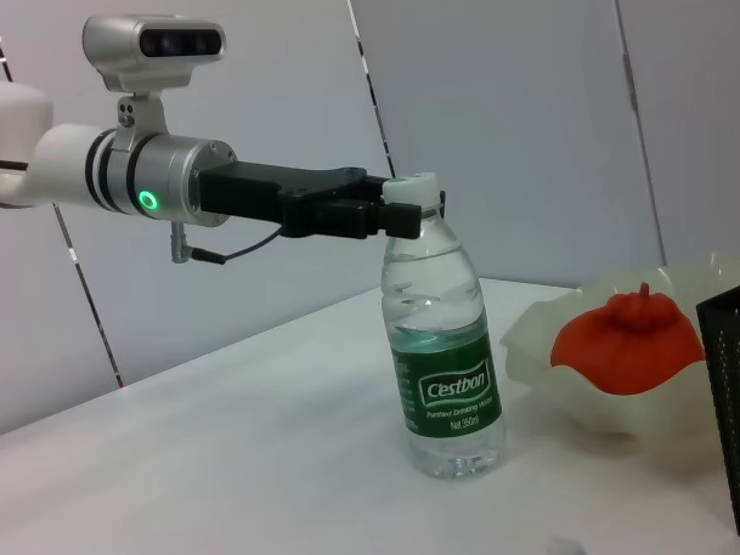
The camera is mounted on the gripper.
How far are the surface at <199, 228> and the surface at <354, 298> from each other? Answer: 22.0cm
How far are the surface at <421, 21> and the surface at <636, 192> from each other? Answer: 32.7cm
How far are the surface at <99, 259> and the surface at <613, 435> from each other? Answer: 60.3cm
